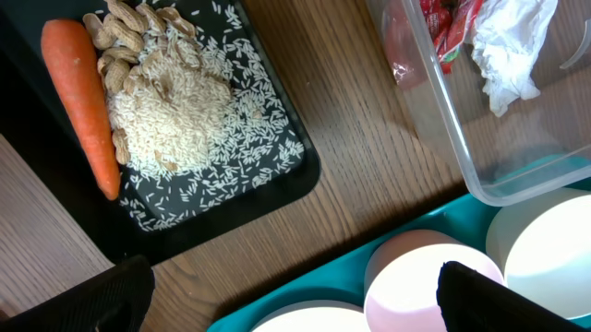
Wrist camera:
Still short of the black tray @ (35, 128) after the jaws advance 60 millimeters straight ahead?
Yes
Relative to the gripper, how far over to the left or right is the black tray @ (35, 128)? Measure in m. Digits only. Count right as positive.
-0.197
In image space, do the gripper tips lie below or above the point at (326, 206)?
Below
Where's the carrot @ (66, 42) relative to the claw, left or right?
left
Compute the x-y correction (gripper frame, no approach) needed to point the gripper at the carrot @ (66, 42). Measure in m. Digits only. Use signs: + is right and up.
(-0.152, 0.059)
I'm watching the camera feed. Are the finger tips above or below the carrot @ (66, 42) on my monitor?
Below
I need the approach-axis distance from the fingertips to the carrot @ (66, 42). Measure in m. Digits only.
0.141
